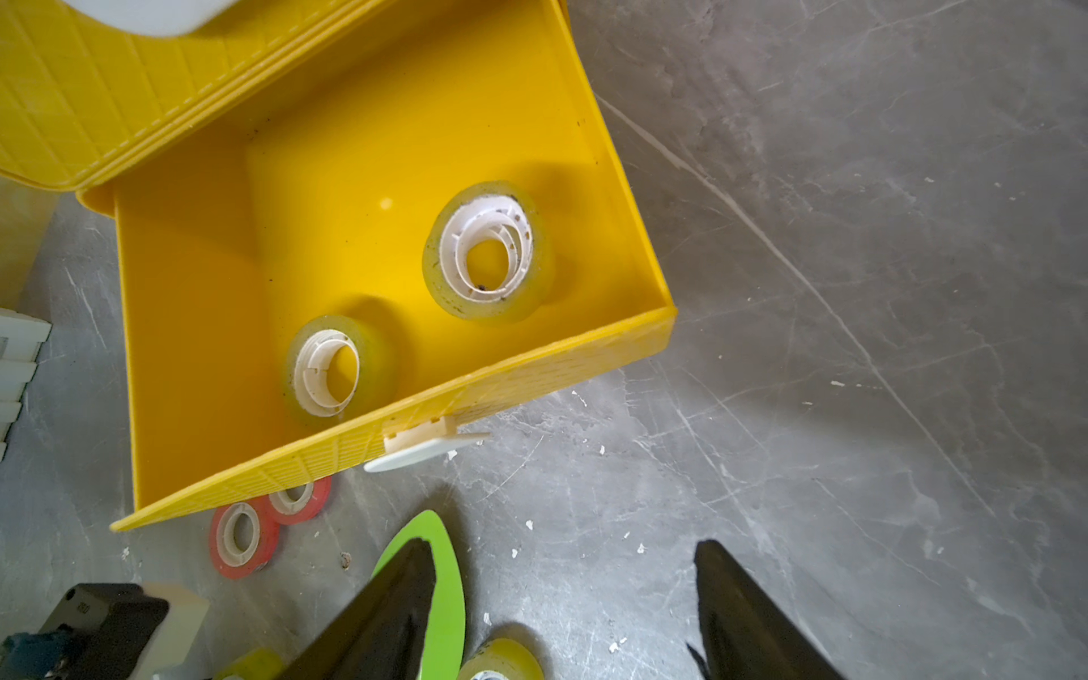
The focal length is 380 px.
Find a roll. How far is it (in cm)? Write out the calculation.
Location: (493, 211)
Opposite edges: (422, 271), (548, 239)
Apparent span = sqrt((548 - 422)^2 + (271 - 239)^2) = 130 px
Real span: about 5.2 cm
Distance from the camera = focal length * real span / apparent span = 380 * 5.2 / 130 = 15.2 cm
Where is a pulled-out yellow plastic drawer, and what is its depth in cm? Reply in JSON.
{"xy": [277, 216], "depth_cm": 20.1}
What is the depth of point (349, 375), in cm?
17.5
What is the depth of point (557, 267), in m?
0.16
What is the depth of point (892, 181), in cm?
20.8
